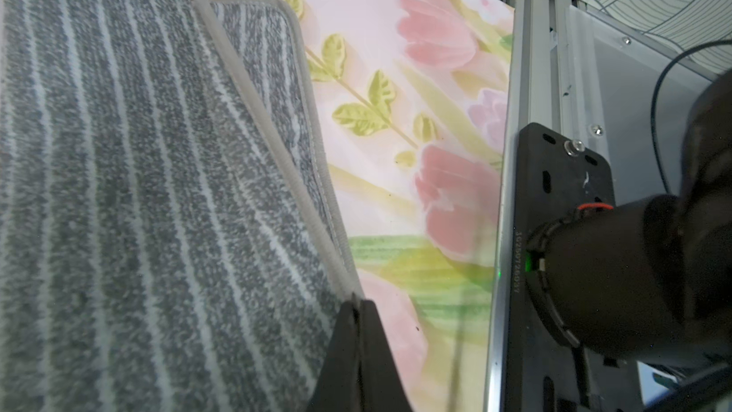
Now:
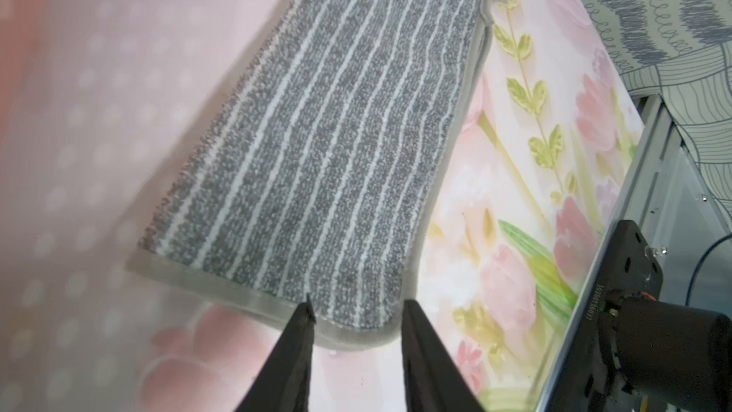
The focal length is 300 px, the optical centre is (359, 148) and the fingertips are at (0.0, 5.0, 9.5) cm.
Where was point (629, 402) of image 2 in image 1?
[620, 379]
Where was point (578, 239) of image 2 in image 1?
[463, 190]
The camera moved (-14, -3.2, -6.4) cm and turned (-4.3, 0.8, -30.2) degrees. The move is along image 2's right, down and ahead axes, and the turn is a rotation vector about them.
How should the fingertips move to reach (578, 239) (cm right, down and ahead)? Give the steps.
In image 1: (463, 190)
Lens distortion: small
With the camera's turn undone = (463, 190) rotated by (4.3, -0.8, 30.2) degrees = (428, 213)
Disparity in x = 428 - 578 = -150 px
Pixels from centre = 428 - 359 = 69 px
Depth = (focal length * move right - pixels from centre * move ahead) / disparity = (300 * (-14) - 69 * (-6.4)) / (-150) = (-4200 - (-441.6)) / (-150) = -3758.4 / (-150) = 25.1 cm
Right of the camera: about 18.4 cm
Down from the camera: about 7.1 cm
Offset = (right, down, depth) - fingertips = (18.4, 7.1, 25.1) - (0.0, 5.0, 9.5) = (18.4, 2.1, 15.6) cm
Would the fingertips close on that exact spot? no
